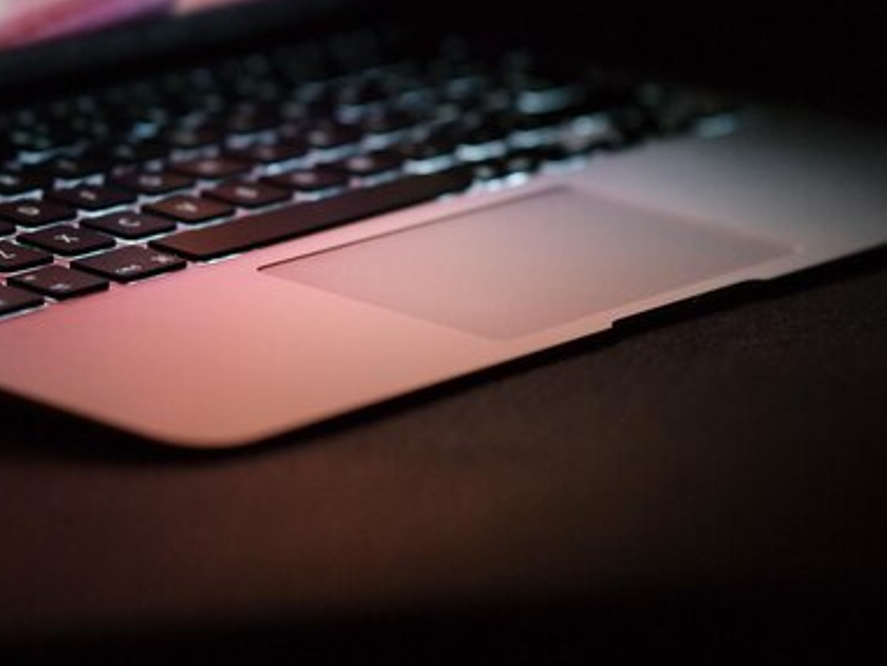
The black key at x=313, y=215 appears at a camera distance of 29.1 in.
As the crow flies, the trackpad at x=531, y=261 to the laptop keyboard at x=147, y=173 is 4.2 in.
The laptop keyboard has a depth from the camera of 30.4 in.
